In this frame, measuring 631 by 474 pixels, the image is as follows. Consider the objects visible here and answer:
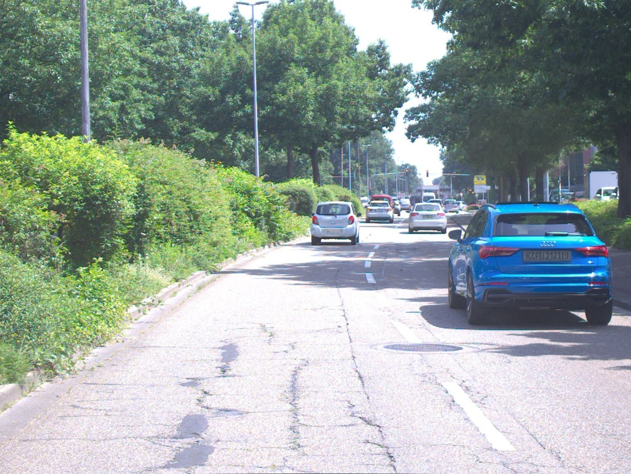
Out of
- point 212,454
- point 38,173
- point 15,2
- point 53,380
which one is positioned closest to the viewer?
point 212,454

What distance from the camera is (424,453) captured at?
834 cm

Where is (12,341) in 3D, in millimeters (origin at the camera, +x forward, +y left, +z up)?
(10821, 2428, -834)

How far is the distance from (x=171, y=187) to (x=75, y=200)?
5170 mm

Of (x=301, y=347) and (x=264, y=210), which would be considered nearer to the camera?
(x=301, y=347)

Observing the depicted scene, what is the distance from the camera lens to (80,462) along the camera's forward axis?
25.9 feet

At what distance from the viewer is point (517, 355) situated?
13850 millimetres

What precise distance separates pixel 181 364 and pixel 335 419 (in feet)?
11.4

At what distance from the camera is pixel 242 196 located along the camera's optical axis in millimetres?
37616

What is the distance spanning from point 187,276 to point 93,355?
11.8m

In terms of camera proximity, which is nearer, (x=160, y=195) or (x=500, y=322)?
(x=500, y=322)

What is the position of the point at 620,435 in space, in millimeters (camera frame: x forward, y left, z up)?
(9073, -2047, -1319)

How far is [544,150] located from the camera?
195 feet

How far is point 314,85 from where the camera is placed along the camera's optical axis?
240ft

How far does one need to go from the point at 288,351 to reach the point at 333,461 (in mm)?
5952

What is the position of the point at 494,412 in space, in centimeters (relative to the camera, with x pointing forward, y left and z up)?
(1004, -133, -129)

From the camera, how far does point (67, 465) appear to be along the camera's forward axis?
784cm

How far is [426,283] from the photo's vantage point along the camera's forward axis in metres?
25.3

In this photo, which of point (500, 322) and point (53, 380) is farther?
point (500, 322)

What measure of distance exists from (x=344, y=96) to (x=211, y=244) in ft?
157

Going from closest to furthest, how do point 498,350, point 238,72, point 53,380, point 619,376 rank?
point 53,380 → point 619,376 → point 498,350 → point 238,72

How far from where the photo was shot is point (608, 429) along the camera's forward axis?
9.30 m

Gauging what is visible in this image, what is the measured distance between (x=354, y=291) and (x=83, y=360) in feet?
36.8
